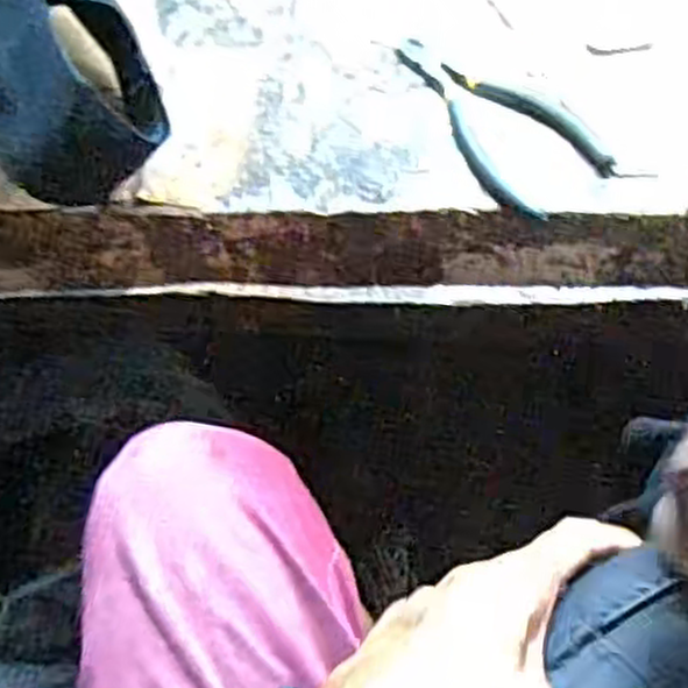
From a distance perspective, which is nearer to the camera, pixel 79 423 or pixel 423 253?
pixel 423 253

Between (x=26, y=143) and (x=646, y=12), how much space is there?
1.240 feet

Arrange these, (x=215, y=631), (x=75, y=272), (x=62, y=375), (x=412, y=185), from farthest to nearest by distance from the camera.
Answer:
1. (x=62, y=375)
2. (x=75, y=272)
3. (x=412, y=185)
4. (x=215, y=631)

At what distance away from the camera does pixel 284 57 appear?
577 millimetres

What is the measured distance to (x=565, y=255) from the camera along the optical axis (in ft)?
1.763

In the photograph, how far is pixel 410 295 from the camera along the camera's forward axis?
568 mm

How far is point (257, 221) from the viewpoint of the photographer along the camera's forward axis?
0.556 m

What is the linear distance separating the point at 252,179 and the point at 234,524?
0.197m

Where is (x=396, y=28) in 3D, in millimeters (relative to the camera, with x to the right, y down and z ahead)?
(33, -199, 567)

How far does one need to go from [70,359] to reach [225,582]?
497 millimetres

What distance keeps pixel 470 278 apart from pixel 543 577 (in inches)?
8.94

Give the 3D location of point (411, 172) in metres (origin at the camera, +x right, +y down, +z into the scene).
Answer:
(0.040, -0.100, 0.530)

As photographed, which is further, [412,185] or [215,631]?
[412,185]

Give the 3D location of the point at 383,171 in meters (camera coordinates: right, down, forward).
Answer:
(0.024, -0.102, 0.534)

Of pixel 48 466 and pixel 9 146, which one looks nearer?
pixel 9 146

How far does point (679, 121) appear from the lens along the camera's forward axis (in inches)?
20.39

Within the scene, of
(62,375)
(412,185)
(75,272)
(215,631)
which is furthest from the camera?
(62,375)

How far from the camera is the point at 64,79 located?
1.721 ft

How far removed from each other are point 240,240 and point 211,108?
0.273 ft

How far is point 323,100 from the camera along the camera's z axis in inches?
22.09

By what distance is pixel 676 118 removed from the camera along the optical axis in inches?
20.44

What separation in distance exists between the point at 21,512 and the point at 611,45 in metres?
0.723

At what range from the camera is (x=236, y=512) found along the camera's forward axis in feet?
1.648
